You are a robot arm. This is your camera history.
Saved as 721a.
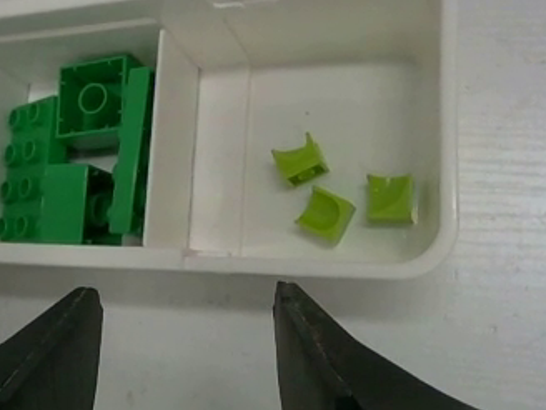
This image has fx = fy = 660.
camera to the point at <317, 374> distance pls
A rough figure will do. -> About 9 cm
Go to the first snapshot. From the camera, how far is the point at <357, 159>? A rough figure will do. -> About 25 cm
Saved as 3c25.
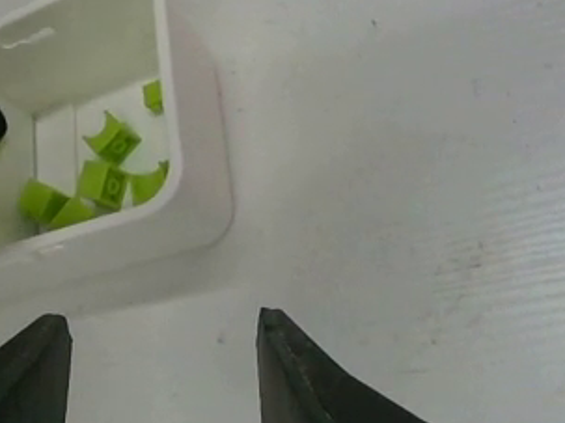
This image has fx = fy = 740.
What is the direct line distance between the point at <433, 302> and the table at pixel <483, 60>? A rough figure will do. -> About 9 cm
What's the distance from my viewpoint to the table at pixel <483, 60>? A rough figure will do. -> About 26 cm
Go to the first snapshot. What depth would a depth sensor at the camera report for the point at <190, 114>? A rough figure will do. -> About 26 cm
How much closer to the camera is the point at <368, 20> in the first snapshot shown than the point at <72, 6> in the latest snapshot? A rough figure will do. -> 4 cm
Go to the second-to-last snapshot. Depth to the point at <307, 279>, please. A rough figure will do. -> About 25 cm
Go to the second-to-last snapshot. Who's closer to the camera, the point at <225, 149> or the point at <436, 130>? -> The point at <436, 130>
